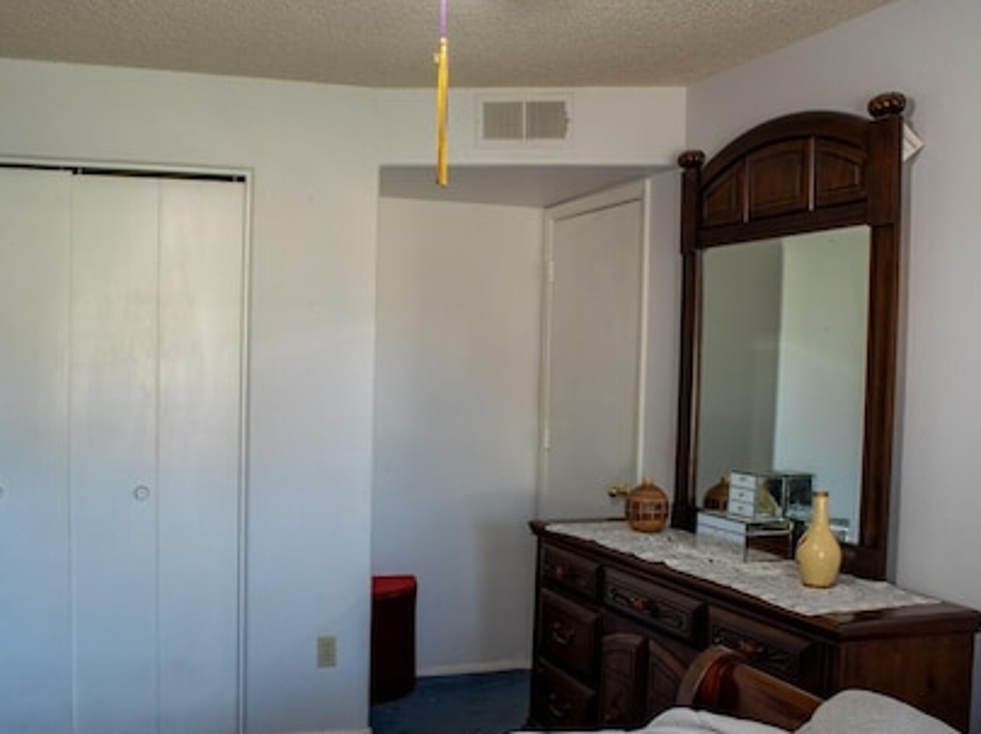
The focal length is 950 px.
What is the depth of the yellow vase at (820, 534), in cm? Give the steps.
Endpoints: (819, 491), (818, 588)
Physical size ≈ 24.9 cm
Size in the image = sqrt((819 - 818)^2 + (588 - 491)^2) = 97 px
Depth = focal length * physical size / size in the image = 950 * 24.9 / 97 = 243.9 cm
